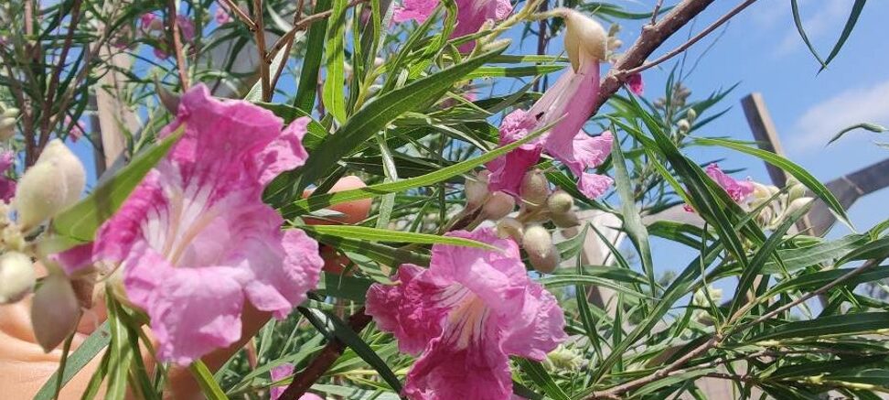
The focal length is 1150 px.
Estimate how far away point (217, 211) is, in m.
0.253
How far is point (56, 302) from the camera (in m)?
0.228
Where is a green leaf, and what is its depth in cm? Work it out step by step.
Location: (402, 183)
Opposite edges: (282, 214), (547, 128)
Apparent size = √((547 − 282)² + (214 − 128)²) = 279 px
Physical size ≈ 7.0 cm
Distance = focal length × physical size ÷ apparent size = 1150 × 7.0 ÷ 279 = 28.9 cm
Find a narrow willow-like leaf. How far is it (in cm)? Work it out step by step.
Location: (392, 236)
Opposite edges: (301, 227), (497, 249)
Apparent size = √((497 − 301)² + (249 − 227)²) = 197 px
Physical size ≈ 4.9 cm
Distance = focal length × physical size ÷ apparent size = 1150 × 4.9 ÷ 197 = 28.6 cm
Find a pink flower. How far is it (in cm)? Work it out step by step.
Location: (208, 228)
Opposite edges: (170, 360), (247, 104)
Apparent size = √((247 − 170)² + (360 − 104)²) = 267 px
Physical size ≈ 5.8 cm
Distance = focal length × physical size ÷ apparent size = 1150 × 5.8 ÷ 267 = 25.0 cm
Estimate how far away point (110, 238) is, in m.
0.229
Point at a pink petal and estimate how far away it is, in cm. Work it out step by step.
Location: (185, 305)
Opposite edges: (126, 263), (236, 340)
Apparent size = √((236 − 126)² + (340 − 263)²) = 134 px
Physical size ≈ 2.7 cm
Distance = focal length × physical size ÷ apparent size = 1150 × 2.7 ÷ 134 = 23.2 cm
